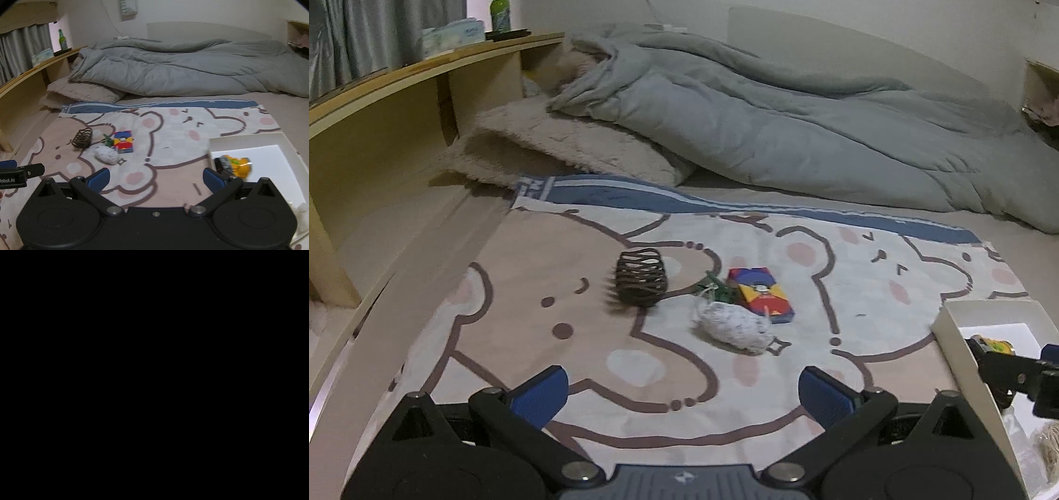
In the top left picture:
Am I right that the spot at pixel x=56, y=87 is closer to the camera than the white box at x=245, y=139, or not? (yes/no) No.
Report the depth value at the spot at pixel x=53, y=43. 0.869 m.
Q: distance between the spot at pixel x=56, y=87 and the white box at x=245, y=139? 0.862 m.
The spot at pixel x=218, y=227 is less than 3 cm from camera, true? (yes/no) No.
